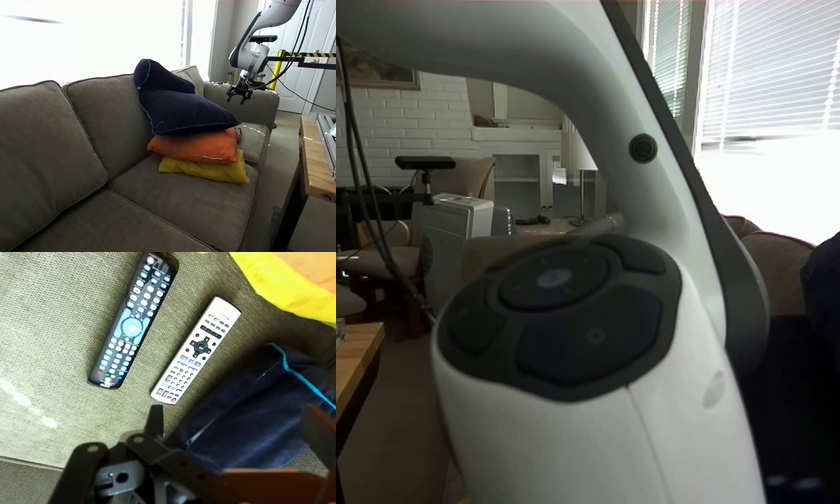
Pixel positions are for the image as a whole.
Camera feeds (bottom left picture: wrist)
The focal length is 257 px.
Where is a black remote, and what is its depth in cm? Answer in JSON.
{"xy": [131, 326], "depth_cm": 33.8}
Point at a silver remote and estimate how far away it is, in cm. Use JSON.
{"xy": [195, 352], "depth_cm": 39.4}
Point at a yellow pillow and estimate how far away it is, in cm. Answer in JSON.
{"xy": [291, 287], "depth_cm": 35.2}
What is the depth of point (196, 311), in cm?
38.2
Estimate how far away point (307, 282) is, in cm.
33.4
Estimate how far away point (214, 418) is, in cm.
41.7
